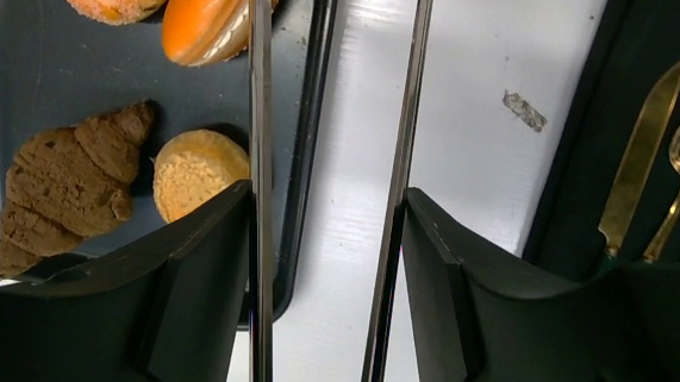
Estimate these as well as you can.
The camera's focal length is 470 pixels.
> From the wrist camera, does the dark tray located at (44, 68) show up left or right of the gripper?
left
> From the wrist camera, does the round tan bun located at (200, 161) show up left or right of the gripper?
left
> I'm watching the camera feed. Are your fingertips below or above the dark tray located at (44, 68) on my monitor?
below
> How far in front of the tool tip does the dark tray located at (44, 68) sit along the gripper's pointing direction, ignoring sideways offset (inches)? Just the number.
5.7
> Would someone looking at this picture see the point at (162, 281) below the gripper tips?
yes
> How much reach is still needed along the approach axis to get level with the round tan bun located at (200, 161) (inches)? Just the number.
3.0
